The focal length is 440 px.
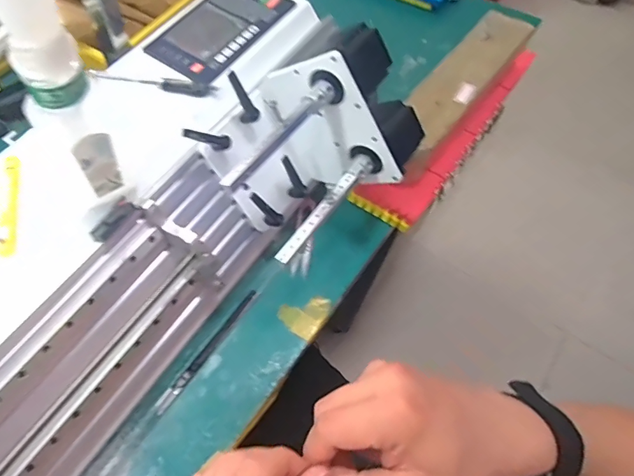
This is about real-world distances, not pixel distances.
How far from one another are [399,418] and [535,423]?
0.119 meters

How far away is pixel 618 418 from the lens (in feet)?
1.322

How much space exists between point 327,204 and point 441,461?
217 millimetres

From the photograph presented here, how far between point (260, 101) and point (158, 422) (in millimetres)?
338

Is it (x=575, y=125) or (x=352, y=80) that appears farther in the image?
(x=575, y=125)

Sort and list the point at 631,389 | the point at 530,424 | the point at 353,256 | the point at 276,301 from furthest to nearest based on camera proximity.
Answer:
the point at 631,389, the point at 353,256, the point at 276,301, the point at 530,424

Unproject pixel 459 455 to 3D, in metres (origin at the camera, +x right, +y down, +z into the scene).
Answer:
(0.082, 0.130, 0.290)

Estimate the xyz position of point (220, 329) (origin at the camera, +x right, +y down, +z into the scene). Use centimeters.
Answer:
(-10.6, 9.8, 46.4)

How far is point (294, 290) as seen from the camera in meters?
0.494

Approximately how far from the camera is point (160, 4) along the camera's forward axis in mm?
578

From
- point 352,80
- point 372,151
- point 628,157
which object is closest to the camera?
point 352,80

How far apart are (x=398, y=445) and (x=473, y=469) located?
0.185 feet

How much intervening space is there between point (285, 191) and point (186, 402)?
243 mm

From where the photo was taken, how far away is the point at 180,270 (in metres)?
0.382

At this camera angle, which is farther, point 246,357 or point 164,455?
point 246,357

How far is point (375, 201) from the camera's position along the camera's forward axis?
54.7cm

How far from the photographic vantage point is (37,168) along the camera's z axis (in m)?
0.396

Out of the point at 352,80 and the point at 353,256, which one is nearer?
the point at 352,80

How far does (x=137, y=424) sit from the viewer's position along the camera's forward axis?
40.8 centimetres

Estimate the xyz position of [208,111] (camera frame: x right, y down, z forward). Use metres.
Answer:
(-0.116, -0.132, 0.445)

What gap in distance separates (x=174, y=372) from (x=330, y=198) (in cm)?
23.8

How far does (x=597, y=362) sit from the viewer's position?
139.5cm

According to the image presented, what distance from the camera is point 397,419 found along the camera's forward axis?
0.271 meters
